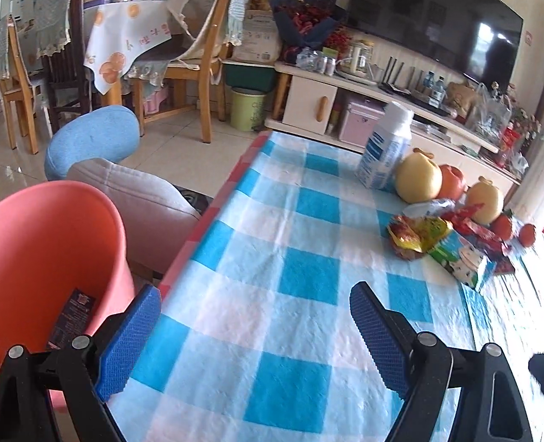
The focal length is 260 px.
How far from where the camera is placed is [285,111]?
52.83 inches

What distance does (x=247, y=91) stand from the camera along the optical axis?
1364 millimetres

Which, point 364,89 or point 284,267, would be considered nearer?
point 284,267

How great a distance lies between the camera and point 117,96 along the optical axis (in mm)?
973

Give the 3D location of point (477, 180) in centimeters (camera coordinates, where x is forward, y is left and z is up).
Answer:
(128.3, -133.1, 24.7)

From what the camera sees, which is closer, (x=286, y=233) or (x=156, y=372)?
(x=156, y=372)

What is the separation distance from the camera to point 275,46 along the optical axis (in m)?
1.229

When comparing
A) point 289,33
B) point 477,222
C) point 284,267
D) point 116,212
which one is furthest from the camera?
point 289,33

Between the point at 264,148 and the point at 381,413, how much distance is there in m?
0.379

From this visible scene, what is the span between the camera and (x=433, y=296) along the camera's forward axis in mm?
242

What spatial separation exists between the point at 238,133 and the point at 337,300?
140.5 cm

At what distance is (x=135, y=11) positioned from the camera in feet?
2.462

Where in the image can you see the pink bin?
(30, 271)

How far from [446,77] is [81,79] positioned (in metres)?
2.081

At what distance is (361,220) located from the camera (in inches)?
12.50

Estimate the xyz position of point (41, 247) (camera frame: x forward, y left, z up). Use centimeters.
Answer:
(20.5, 25.5, -3.1)

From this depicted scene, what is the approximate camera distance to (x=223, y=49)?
4.129 feet

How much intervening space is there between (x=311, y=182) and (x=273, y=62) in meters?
1.208
